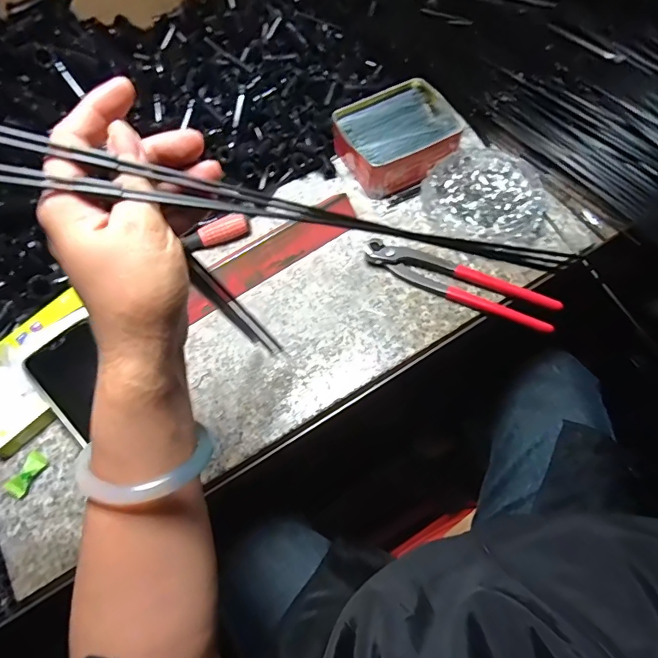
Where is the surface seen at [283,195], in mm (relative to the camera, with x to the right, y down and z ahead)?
(-54, -157, 539)

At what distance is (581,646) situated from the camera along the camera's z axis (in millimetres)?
215

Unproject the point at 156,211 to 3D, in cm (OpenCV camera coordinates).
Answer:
(-8.1, -5.5, 21.5)

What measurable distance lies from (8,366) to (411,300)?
1.283ft

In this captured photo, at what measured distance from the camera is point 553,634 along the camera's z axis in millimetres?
226

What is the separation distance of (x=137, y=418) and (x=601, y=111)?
24.96 inches

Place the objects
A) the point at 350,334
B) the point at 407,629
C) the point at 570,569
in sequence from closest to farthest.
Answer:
1. the point at 407,629
2. the point at 570,569
3. the point at 350,334

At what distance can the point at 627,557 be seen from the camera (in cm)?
28.2

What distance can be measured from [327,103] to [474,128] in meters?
0.182

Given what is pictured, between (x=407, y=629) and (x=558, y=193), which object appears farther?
(x=558, y=193)

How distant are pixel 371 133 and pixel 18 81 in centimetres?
40.8

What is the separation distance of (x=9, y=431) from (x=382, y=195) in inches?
17.40

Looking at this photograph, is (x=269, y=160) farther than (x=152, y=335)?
Yes

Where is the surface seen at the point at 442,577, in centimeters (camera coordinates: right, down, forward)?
(9.5, 20.9, 36.0)

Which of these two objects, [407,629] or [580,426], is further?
[580,426]

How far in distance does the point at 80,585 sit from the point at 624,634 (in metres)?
0.287

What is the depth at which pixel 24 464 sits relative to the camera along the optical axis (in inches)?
15.58

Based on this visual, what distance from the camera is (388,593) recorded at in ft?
1.090

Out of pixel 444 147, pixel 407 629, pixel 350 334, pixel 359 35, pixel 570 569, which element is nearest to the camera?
pixel 407 629

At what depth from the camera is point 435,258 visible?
0.463 meters

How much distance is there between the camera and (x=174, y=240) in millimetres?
220

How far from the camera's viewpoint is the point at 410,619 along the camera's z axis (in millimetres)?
291

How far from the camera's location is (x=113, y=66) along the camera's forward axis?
1.846ft
